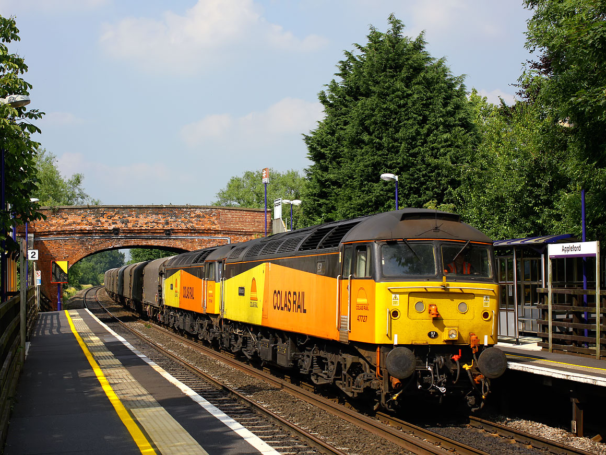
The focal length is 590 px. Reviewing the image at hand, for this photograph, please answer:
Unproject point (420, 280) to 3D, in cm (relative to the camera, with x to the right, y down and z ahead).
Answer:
(181, 81, 900)

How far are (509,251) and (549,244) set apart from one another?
713cm

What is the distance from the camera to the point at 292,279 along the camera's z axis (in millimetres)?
11979

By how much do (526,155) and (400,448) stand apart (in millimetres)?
15302

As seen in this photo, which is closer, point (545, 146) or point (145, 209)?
point (545, 146)

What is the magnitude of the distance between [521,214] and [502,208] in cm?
78

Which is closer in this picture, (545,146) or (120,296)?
(545,146)

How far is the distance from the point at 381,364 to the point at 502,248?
8070mm

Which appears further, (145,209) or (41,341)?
(145,209)

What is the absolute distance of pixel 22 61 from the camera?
12075mm

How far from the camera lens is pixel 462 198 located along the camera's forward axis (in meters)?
27.3

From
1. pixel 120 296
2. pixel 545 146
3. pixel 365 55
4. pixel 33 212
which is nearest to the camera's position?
pixel 33 212

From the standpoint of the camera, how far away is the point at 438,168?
27.8 metres

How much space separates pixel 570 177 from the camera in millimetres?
17793

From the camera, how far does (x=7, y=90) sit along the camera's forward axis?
38.6 ft

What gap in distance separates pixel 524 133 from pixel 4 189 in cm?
1603

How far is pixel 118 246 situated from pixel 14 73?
2727 centimetres

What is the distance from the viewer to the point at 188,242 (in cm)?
3833

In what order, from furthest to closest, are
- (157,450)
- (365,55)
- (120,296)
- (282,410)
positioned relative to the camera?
(120,296), (365,55), (282,410), (157,450)

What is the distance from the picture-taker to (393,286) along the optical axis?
29.0ft

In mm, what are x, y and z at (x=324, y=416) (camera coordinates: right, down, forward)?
(360, 3085, 9645)

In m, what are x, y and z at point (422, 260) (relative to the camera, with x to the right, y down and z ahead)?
(1.87, 0.51, 9.20)

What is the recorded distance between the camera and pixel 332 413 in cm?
982
